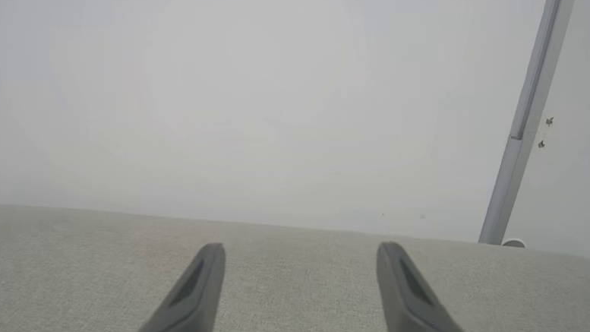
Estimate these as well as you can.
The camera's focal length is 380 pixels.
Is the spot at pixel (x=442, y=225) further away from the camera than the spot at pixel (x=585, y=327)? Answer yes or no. Yes
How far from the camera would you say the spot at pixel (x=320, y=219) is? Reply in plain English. The camera sees the spot at pixel (x=320, y=219) at a depth of 672 millimetres.
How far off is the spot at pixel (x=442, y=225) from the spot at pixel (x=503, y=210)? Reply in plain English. In the real scene, the spot at pixel (x=503, y=210) and the spot at pixel (x=442, y=225) are separated by 119 millimetres, point to point.
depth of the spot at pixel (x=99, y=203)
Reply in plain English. The spot at pixel (x=99, y=203) has a depth from the camera of 697 millimetres.
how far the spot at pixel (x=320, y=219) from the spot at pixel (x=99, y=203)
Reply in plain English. The straight-line distance between the spot at pixel (x=320, y=219) and the spot at pixel (x=99, y=203) is 413 millimetres.
